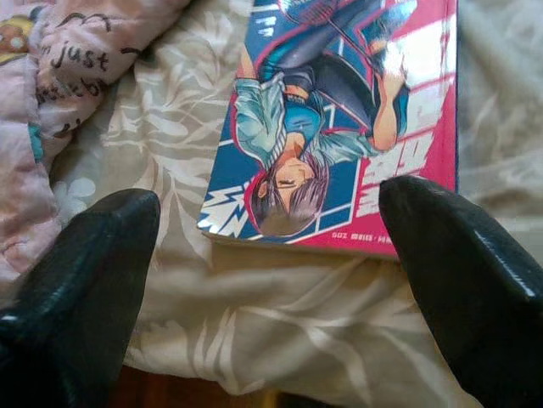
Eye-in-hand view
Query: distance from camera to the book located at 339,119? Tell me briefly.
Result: Looking through the camera, the book located at 339,119 is about 21.7 centimetres away.
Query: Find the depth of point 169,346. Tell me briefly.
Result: The camera sees point 169,346 at a depth of 23.7 centimetres.
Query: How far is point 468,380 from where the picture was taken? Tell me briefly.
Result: The camera sees point 468,380 at a depth of 7.0 centimetres.
